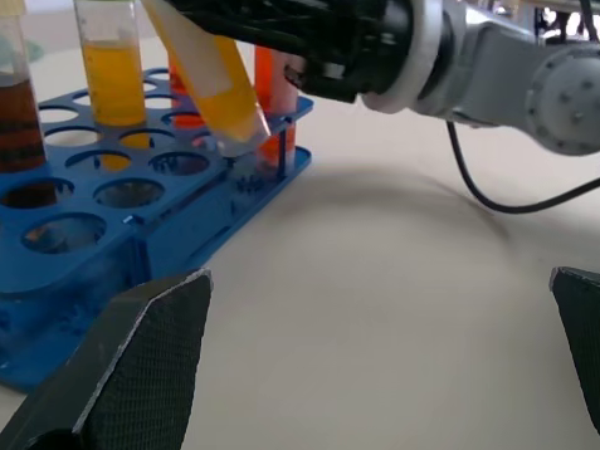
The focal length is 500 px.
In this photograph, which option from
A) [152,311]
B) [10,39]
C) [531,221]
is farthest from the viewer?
[531,221]

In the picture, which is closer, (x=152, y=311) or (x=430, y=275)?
(x=152, y=311)

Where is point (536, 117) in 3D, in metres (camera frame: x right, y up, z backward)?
(0.124, 0.057, -0.253)

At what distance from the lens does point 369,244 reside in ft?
0.906

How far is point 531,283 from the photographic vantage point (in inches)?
9.95

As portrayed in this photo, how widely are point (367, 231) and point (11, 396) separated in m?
0.186

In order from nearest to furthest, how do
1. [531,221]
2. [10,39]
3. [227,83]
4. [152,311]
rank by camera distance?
[152,311] → [10,39] → [227,83] → [531,221]

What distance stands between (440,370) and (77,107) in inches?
9.93

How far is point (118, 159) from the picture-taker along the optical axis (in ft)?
0.838

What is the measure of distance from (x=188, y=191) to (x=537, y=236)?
20.9 cm

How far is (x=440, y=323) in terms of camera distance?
0.726 feet

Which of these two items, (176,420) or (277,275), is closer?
(176,420)

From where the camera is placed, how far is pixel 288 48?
8.92 inches

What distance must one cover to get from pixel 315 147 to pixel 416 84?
152 mm

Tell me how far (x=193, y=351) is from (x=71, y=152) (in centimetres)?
19.1

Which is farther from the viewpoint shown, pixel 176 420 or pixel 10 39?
pixel 10 39

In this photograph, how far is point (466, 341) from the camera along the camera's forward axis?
0.212 metres

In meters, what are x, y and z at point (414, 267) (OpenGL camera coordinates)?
(0.061, -0.022, -0.259)

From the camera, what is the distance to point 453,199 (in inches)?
13.06

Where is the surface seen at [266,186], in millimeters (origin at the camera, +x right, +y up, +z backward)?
(-21, 24, -313)

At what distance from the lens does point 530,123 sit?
25.9cm

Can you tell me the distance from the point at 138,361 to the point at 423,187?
29.8 centimetres

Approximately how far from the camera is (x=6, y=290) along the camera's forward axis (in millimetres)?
165
